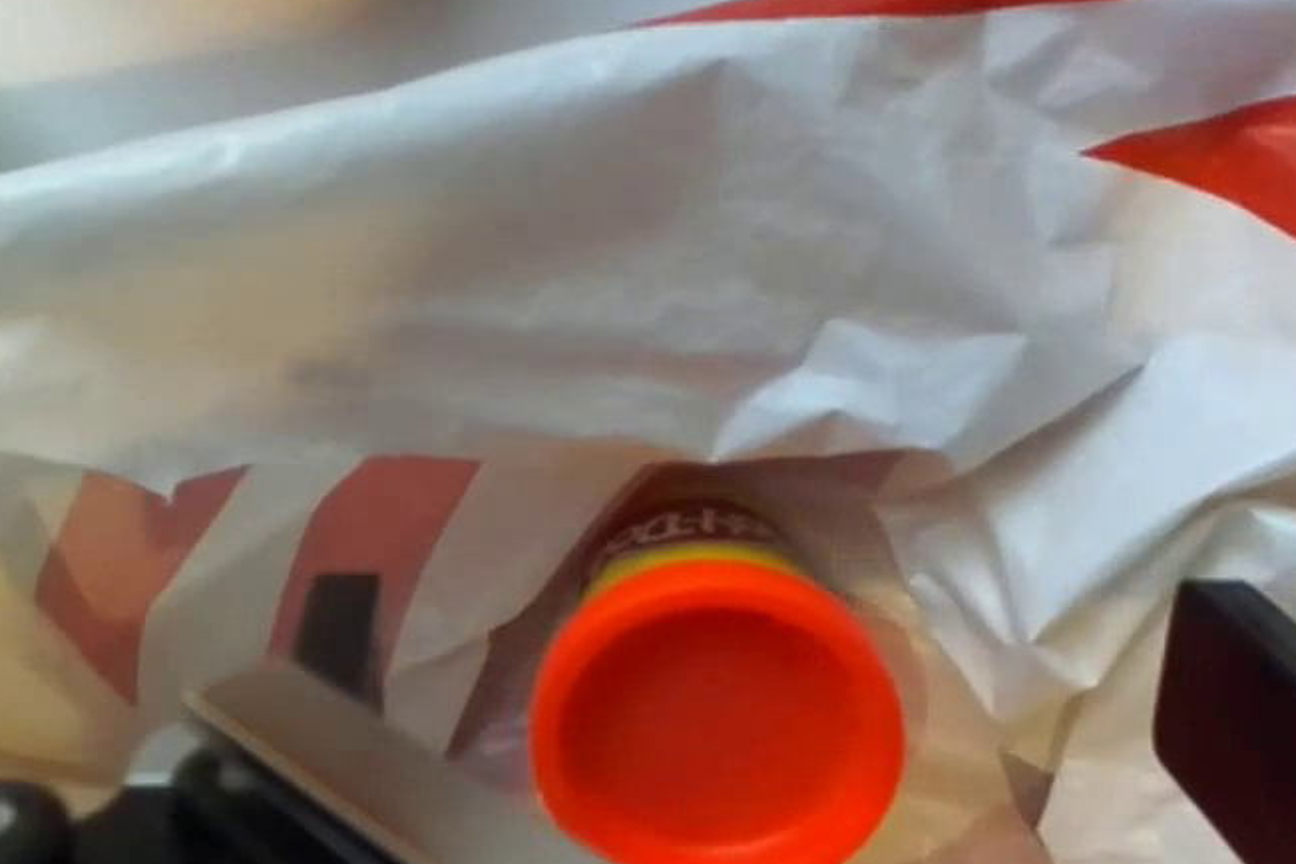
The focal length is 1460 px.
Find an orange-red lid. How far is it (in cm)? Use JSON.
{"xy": [711, 701], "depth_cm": 19.6}
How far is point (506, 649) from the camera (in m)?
0.246
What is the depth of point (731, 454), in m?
0.207
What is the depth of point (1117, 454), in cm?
20.6
